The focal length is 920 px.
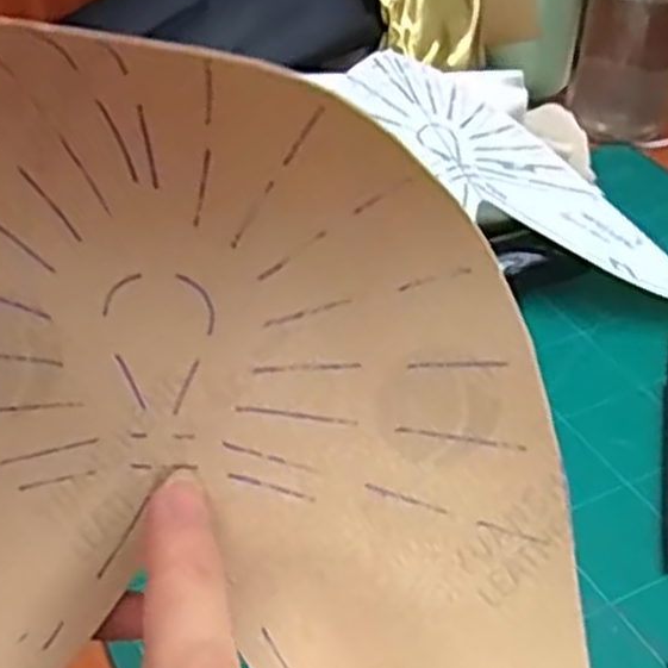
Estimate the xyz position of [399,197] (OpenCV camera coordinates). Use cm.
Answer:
(1.3, -2.5, 18.1)

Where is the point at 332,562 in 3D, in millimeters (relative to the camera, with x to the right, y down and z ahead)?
(0, 53, 207)

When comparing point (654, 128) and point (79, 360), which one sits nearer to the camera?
point (79, 360)

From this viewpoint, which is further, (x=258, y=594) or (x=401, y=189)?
(x=258, y=594)

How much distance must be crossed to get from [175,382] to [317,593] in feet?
0.191

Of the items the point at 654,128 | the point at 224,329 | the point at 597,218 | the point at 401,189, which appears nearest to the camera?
the point at 401,189

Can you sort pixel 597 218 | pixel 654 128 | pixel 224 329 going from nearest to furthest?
pixel 224 329 → pixel 597 218 → pixel 654 128

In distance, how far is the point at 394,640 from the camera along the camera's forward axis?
20.6cm

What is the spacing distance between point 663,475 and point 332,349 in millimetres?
277

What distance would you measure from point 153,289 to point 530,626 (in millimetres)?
115

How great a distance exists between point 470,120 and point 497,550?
1.312 feet

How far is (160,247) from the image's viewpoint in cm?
20.1

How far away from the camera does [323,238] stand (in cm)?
19.3

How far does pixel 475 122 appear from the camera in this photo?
0.567 m

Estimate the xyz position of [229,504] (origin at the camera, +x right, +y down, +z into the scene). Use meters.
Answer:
(-0.024, 0.039, 0.207)

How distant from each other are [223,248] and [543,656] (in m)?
0.119

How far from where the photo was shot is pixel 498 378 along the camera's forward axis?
0.196m

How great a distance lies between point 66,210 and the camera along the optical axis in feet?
0.660

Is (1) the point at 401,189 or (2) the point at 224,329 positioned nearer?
(1) the point at 401,189

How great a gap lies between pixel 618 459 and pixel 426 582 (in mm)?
254

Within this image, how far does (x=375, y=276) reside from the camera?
0.637ft

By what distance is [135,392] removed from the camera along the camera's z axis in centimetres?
20.4

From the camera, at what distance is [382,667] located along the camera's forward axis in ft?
0.675
